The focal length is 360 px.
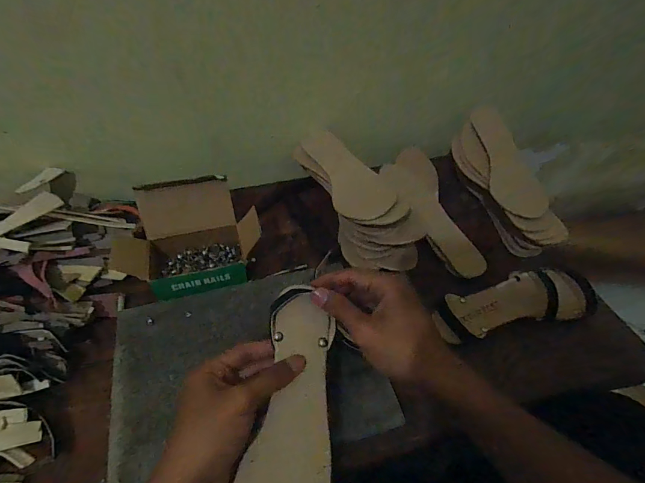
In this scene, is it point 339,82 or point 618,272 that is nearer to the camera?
point 339,82

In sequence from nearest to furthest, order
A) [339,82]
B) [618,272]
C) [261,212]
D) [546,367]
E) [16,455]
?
1. [16,455]
2. [546,367]
3. [261,212]
4. [339,82]
5. [618,272]

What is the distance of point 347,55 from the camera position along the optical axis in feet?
2.06

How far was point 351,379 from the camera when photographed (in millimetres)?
389

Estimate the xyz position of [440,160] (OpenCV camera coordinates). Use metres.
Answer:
(0.203, -0.139, 0.642)

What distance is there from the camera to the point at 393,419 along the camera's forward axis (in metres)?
0.37

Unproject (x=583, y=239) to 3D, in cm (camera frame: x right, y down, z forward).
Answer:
(79.3, -0.2, 111.8)

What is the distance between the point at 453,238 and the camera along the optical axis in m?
0.54

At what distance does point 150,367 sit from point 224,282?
0.14m

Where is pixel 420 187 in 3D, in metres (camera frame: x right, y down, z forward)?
(0.162, -0.087, 0.607)

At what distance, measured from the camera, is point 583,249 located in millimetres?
1128

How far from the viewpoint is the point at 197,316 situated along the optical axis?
437mm

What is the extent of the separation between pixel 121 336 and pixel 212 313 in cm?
10.7

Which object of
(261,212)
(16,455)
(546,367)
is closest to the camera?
(16,455)

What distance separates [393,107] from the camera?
0.64m

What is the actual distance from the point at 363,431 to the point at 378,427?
0.65 inches

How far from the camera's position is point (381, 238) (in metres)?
0.44

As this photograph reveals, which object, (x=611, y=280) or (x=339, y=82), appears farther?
(x=611, y=280)

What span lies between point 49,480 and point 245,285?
281 mm

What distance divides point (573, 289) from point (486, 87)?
34.1 centimetres

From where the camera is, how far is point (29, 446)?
325 mm

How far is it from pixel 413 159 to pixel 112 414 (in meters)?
0.57

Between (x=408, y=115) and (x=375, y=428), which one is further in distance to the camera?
(x=408, y=115)
